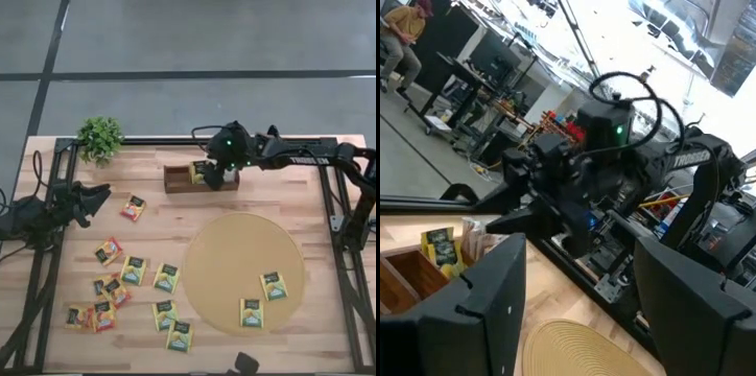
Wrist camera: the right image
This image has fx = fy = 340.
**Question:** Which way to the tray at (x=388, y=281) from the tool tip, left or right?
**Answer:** Left.

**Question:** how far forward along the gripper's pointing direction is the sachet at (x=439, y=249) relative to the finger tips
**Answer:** About 25.8 centimeters along the axis.

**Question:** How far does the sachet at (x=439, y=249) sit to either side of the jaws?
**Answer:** About 14.7 centimeters left, I think.

